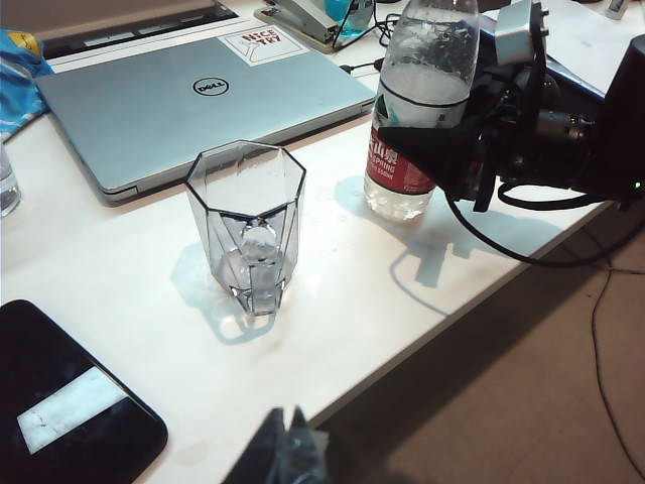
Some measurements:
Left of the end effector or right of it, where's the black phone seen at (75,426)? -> left
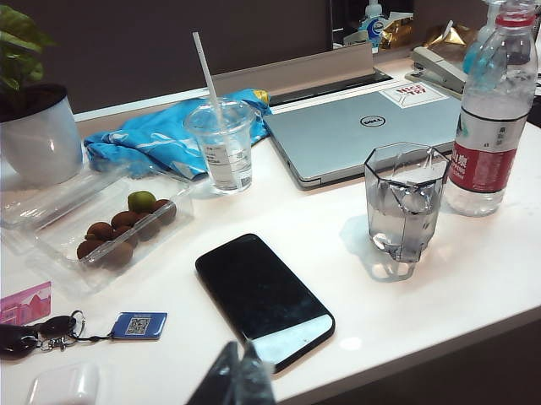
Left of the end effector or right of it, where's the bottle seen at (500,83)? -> right
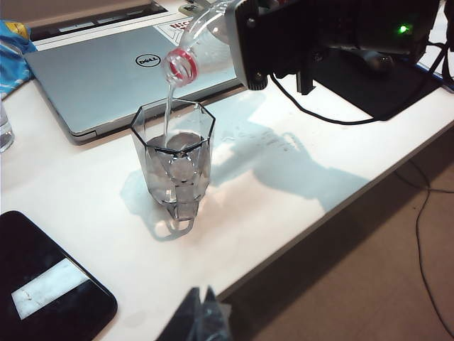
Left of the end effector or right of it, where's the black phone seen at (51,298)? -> left
